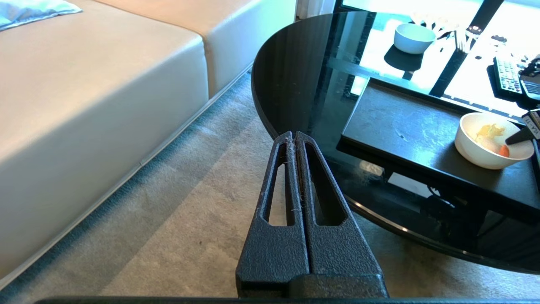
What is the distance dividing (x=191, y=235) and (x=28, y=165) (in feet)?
1.503

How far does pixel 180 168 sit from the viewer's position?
1045mm

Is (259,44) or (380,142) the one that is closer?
(380,142)

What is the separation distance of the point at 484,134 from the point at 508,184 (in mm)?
109

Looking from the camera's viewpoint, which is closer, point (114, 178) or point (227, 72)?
point (114, 178)

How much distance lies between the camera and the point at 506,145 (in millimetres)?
515

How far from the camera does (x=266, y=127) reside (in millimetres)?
568

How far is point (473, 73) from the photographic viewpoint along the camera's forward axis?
76.7 centimetres

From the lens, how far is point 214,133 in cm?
118.1

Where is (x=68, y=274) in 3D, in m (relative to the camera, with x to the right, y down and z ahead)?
(-0.561, 0.323, 0.766)

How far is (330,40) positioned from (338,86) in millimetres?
255

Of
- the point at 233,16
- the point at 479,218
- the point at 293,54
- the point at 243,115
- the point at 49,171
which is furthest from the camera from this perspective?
the point at 243,115

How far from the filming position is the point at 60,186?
0.625 meters

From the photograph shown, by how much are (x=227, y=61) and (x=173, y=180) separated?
0.508 meters

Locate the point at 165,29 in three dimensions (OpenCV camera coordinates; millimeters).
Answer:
(-341, -417, 892)

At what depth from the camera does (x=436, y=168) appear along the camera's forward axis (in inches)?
20.02

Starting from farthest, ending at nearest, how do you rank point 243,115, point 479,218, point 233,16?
point 243,115, point 233,16, point 479,218

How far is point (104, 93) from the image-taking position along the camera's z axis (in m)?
0.639

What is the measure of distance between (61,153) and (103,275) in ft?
1.246

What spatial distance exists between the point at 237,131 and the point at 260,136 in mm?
103

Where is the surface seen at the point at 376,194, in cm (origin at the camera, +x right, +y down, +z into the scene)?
(18.2, 6.1, 47.1)

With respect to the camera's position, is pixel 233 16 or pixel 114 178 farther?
pixel 233 16

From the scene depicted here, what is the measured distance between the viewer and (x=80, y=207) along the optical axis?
711 millimetres
